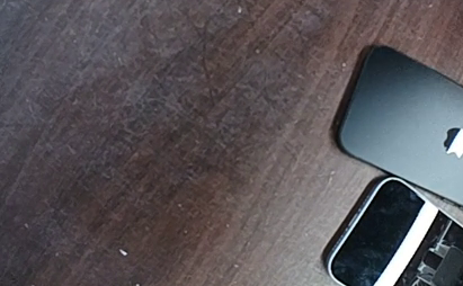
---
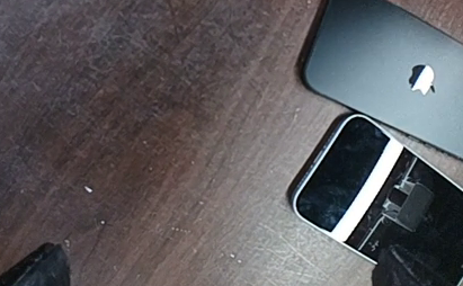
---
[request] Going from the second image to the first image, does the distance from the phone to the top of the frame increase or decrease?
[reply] Increase.
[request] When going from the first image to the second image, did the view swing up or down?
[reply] Down.
